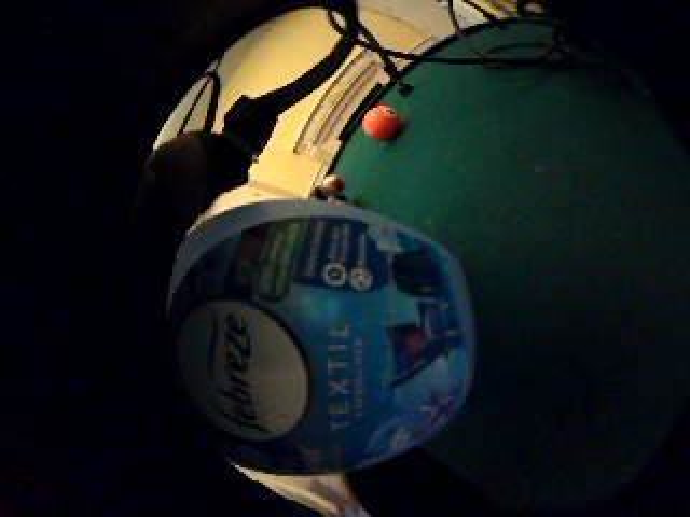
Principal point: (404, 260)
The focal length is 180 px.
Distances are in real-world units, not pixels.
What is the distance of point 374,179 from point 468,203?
0.205 metres

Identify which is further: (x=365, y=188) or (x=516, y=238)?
(x=365, y=188)

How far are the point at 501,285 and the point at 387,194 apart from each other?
17.1 centimetres

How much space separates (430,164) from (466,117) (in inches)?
2.35

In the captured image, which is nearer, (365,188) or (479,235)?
(479,235)

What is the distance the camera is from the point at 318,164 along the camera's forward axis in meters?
2.315

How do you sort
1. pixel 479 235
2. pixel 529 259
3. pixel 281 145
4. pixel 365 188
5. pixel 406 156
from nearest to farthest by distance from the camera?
1. pixel 529 259
2. pixel 479 235
3. pixel 406 156
4. pixel 365 188
5. pixel 281 145

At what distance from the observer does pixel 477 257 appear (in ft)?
0.294

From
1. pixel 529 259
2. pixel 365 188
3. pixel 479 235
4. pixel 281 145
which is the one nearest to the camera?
pixel 529 259

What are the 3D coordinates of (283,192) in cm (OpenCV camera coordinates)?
(-193.7, -109.0, 224.3)

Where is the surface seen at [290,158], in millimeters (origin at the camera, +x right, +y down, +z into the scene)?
(-1771, -1585, 2028)

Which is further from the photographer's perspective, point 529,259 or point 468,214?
point 468,214

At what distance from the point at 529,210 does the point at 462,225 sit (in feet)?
0.140

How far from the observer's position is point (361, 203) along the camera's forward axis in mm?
276

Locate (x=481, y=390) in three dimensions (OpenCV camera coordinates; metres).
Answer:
(0.039, 0.065, 0.067)

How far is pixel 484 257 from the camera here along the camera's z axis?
0.283 ft

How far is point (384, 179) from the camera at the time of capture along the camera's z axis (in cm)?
22.3

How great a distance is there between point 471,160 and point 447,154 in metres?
0.033

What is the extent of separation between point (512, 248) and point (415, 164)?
14.1cm

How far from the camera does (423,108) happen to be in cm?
19.8

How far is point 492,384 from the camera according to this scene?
0.063m

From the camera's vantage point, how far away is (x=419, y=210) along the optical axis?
144mm

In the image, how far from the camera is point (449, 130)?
0.135 metres
